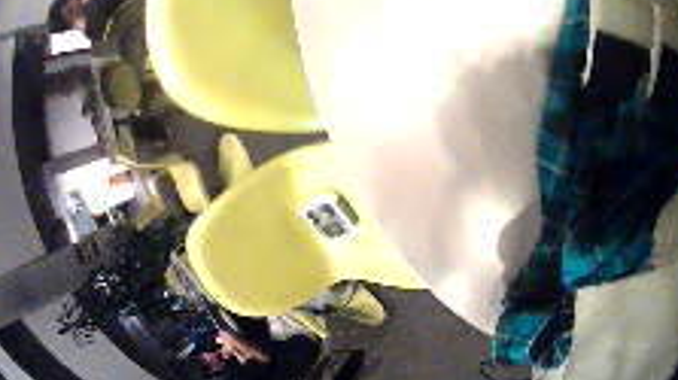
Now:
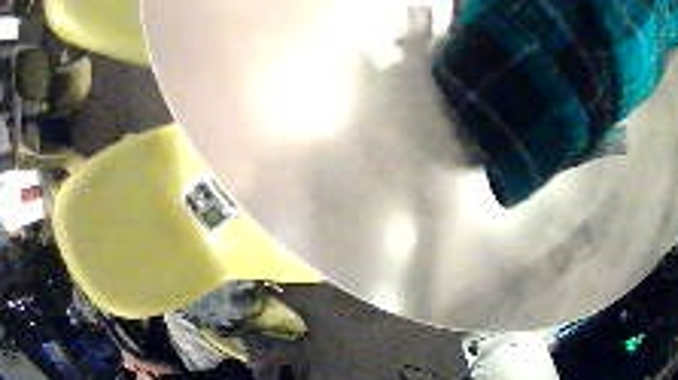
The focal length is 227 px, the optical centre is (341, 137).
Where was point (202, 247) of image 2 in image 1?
[320, 255]
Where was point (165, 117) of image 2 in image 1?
hidden
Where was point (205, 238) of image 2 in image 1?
[324, 247]
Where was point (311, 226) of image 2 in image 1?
[480, 307]
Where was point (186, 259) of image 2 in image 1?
[306, 264]
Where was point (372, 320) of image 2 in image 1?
[448, 315]
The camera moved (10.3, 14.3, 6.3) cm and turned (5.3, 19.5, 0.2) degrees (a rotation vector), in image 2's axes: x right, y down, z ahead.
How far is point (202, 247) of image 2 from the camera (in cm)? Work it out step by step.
Match in image 1: (320, 255)
Lens distortion: too large to triangulate
Estimated depth ~ 57.1 cm
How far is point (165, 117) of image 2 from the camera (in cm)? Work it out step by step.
Match in image 1: hidden, so can't triangulate
Estimated depth ~ 114.7 cm
